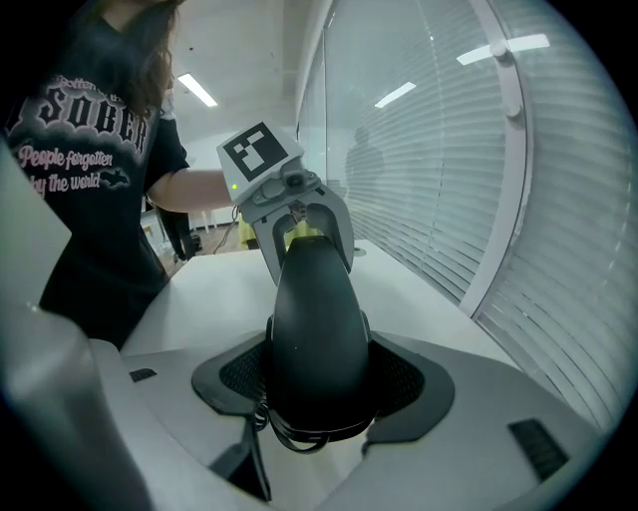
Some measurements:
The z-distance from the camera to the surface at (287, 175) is 15cm.
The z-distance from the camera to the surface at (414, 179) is 33cm.
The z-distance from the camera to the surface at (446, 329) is 18cm.
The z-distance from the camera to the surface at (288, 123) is 296cm.
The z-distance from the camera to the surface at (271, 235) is 17cm.
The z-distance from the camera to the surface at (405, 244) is 40cm.
